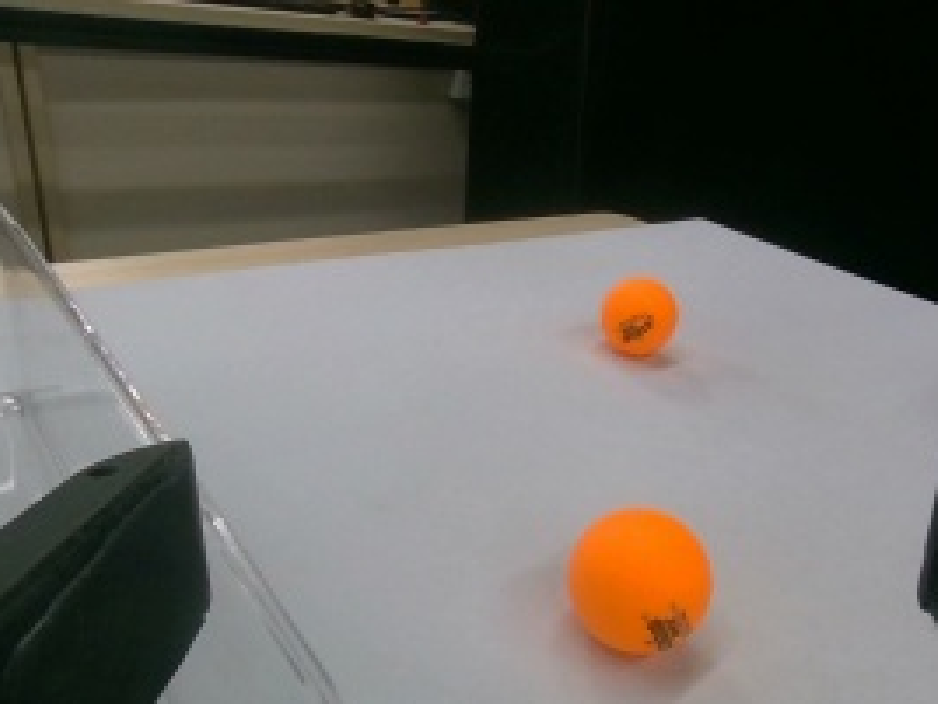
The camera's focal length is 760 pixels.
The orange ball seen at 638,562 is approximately 1.5 inches in width.
